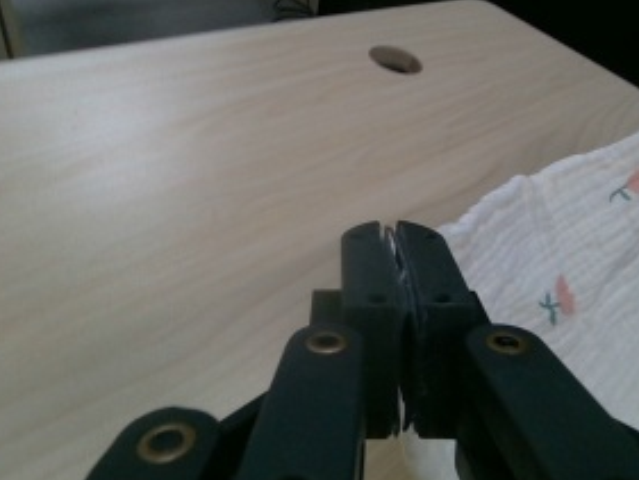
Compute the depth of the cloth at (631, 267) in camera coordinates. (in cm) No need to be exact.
Maybe 25 centimetres.
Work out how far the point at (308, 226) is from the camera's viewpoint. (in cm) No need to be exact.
27 centimetres from the camera.
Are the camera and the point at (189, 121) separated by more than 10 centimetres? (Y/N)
Y.
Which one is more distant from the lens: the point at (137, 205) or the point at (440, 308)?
I'd go with the point at (137, 205).
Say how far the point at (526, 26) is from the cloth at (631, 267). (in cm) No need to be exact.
~41 centimetres
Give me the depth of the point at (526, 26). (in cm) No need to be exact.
I'd say 56 centimetres.
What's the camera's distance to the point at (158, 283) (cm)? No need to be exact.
Roughly 23 centimetres from the viewpoint.
